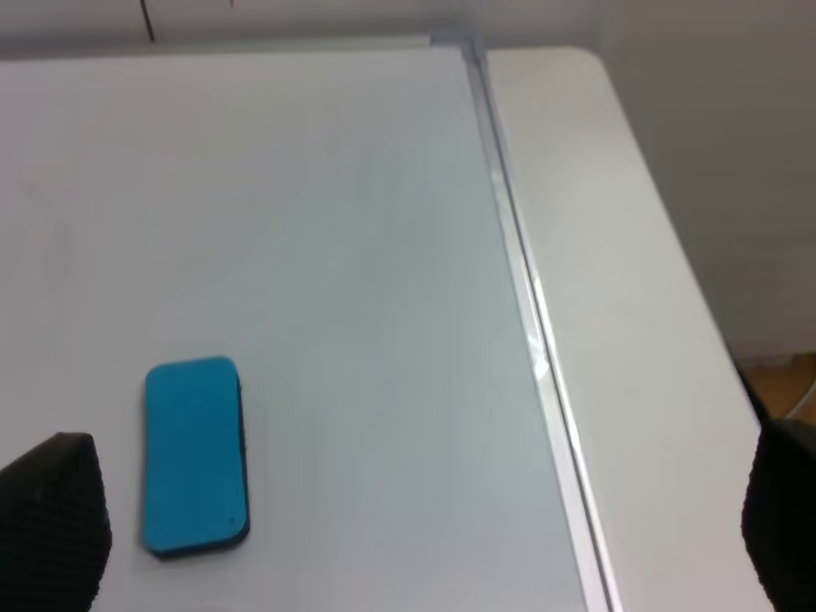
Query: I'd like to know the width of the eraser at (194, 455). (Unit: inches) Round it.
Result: Approx. 2 inches.
